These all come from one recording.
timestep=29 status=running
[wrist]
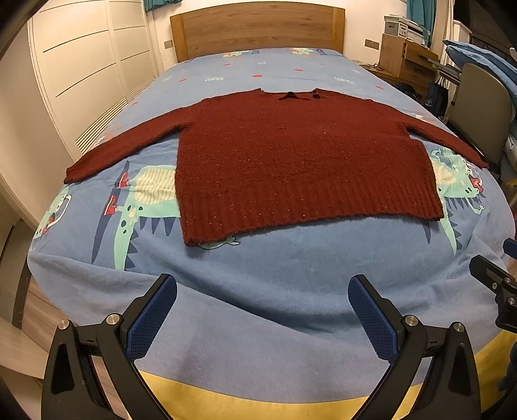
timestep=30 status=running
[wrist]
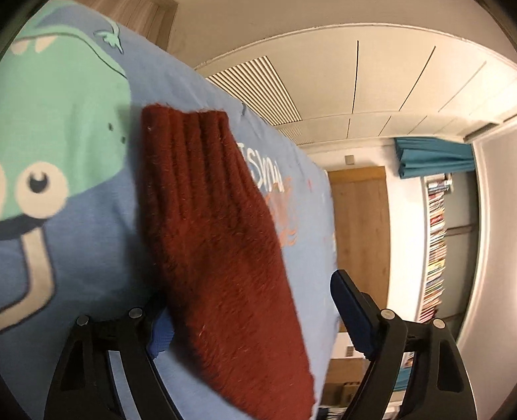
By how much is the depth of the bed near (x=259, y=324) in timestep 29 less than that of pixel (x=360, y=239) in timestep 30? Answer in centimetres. 141.6 centimeters
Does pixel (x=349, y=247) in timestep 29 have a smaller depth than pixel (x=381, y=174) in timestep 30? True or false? true
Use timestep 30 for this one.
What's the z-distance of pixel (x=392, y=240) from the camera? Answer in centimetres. approximately 154.4 centimeters
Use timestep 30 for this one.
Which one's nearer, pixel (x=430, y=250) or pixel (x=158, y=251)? pixel (x=158, y=251)
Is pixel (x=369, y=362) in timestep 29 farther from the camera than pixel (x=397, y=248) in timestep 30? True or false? false
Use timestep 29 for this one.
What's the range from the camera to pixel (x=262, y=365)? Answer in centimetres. approximately 15.9 centimeters
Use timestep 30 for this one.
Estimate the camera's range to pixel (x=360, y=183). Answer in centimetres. approximately 158.4 centimeters
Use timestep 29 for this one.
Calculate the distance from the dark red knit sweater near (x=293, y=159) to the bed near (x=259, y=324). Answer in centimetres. approximately 24.0 centimeters
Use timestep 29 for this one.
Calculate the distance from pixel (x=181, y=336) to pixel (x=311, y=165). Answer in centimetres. approximately 28.7 centimeters
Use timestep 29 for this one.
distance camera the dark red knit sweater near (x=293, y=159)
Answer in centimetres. approximately 31.0 centimeters
